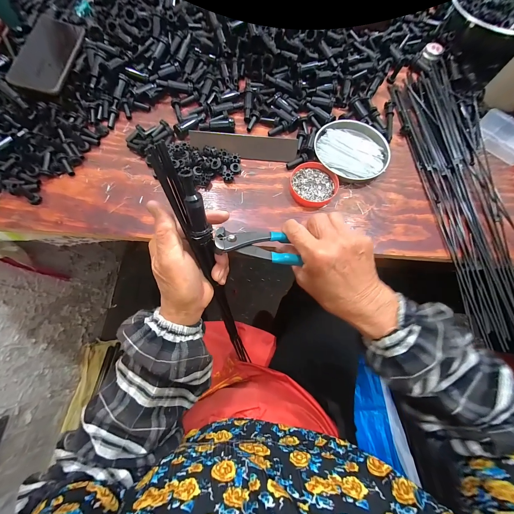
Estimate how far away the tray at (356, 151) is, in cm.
40.9
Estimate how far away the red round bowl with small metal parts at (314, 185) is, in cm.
38.4
